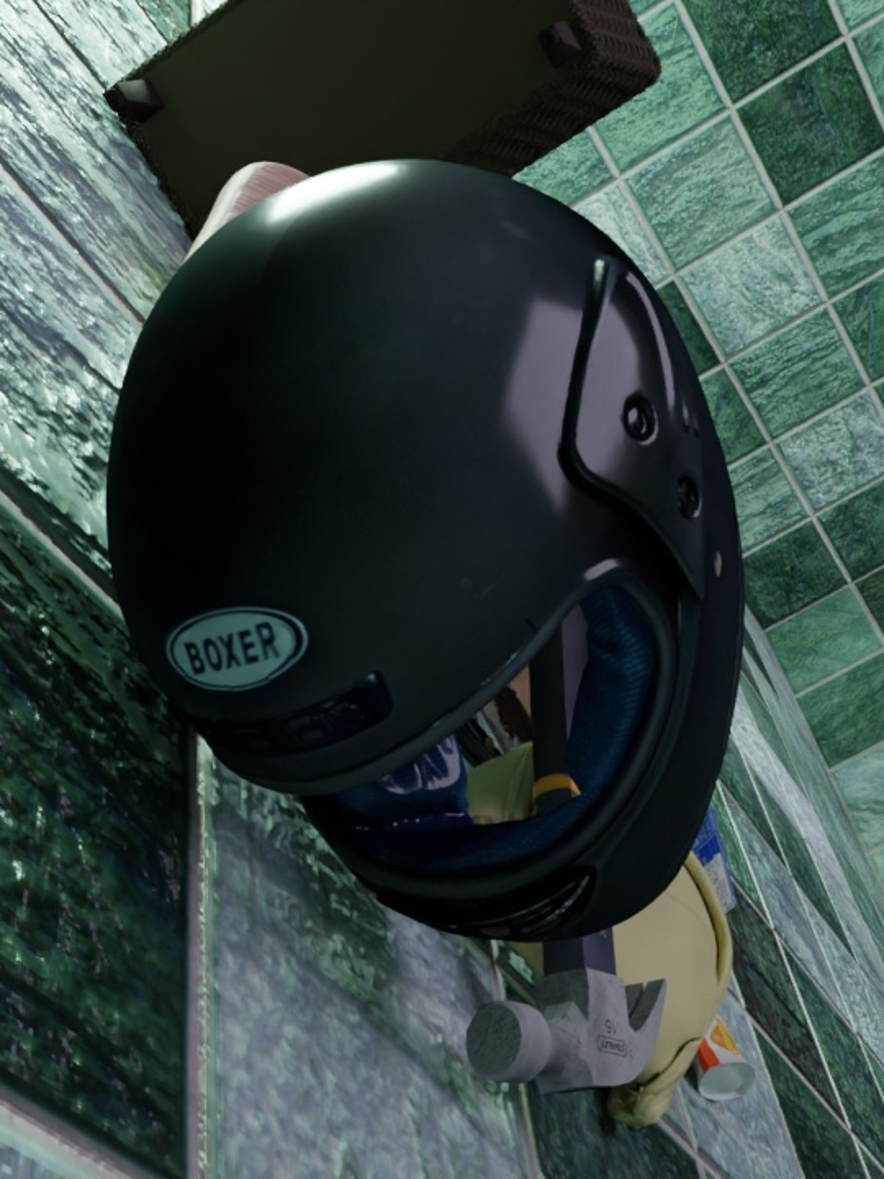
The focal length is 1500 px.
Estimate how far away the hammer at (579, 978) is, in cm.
77.0
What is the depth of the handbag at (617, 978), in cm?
85.2
